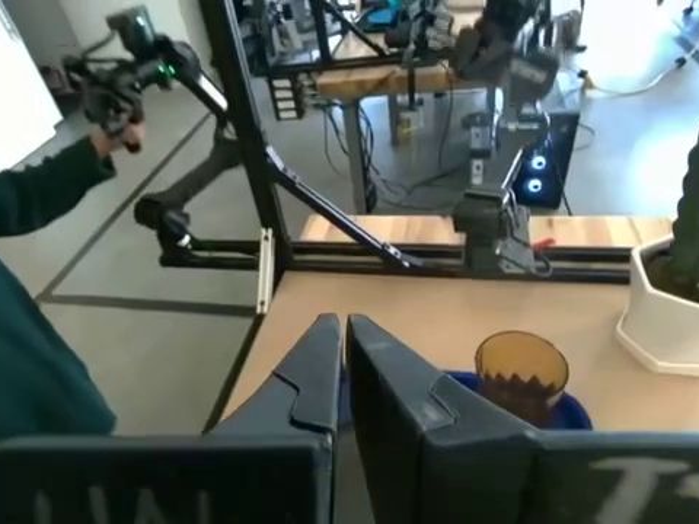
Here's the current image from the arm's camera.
- Is the point at <388, 414> less than 2 inches away from where the picture was taken?
- No.
- How far back from the lens is the point at <342, 283>? Round it.
- Around 36 inches.
- When you look at this photo, can you tell me which of the two, the point at <396, 57> or the point at <462, 398>, is positioned farther away from the camera that took it?
- The point at <396, 57>.
